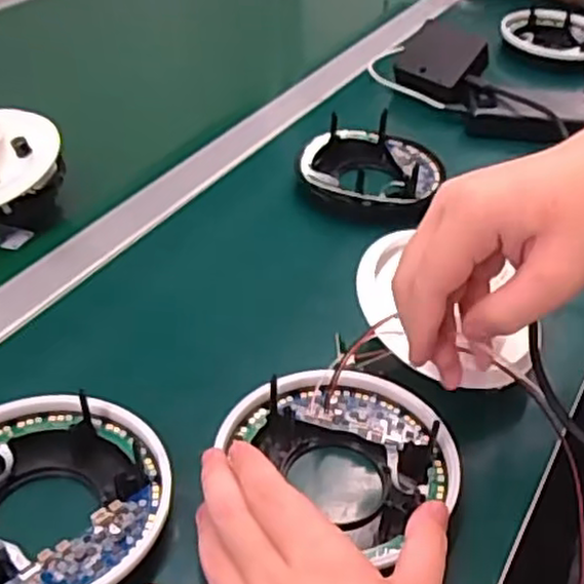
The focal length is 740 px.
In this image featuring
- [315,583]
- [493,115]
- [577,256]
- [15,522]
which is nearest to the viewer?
[315,583]

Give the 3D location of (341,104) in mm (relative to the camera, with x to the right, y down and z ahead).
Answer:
(52, -190, 779)

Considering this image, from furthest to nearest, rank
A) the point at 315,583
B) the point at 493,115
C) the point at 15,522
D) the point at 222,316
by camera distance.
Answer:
1. the point at 493,115
2. the point at 222,316
3. the point at 15,522
4. the point at 315,583

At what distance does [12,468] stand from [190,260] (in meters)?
0.224

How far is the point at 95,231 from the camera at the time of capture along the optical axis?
1.931 ft

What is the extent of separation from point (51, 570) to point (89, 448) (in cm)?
8.0

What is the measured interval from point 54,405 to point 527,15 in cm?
77.1

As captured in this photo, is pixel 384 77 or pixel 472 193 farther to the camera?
pixel 384 77

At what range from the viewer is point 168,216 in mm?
611

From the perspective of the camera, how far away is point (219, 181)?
653 millimetres

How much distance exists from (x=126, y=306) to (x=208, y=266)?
0.076 meters

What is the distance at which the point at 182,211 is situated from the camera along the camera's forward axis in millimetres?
615

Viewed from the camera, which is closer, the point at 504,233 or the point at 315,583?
the point at 315,583

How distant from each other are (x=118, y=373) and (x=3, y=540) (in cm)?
13.6

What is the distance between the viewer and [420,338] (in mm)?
367

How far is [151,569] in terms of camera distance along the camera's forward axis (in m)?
0.358

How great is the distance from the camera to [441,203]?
36.3 centimetres

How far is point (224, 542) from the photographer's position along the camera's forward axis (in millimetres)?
335

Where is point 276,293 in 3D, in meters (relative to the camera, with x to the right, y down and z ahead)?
(-0.011, 0.002, 0.562)

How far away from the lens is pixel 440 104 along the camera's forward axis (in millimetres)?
756

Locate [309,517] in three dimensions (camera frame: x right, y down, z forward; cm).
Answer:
(0.8, 10.2, 32.5)

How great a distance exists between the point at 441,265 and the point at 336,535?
136 mm
